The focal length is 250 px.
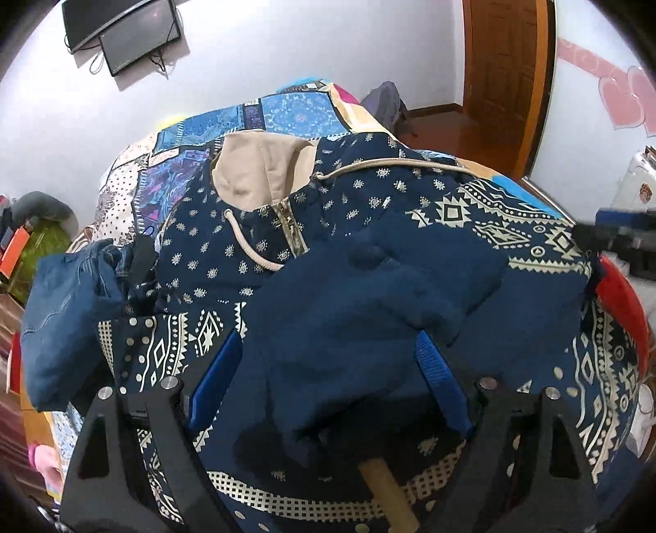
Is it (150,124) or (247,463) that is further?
(150,124)

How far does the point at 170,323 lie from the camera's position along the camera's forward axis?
19.6 cm

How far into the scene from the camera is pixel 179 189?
315mm

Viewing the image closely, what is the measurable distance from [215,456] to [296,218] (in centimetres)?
20.2

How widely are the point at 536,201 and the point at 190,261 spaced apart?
39.8cm

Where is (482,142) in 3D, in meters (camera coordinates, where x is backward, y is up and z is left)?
(-1.340, 0.830, -1.042)

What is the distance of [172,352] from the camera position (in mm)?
190

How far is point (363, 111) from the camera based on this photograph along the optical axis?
2.046 feet

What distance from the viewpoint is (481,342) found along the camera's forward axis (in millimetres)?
105

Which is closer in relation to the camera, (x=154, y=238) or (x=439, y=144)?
(x=154, y=238)

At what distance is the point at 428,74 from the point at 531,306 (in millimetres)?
2044

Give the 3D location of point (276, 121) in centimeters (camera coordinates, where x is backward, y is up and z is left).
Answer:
(-54.0, 35.2, 12.8)

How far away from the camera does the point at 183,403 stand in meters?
0.06

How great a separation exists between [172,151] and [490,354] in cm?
66.3

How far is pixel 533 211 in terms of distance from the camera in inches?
6.53

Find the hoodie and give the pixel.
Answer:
(369, 230)

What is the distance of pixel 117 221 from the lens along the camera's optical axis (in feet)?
1.25

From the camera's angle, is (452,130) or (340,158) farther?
(452,130)
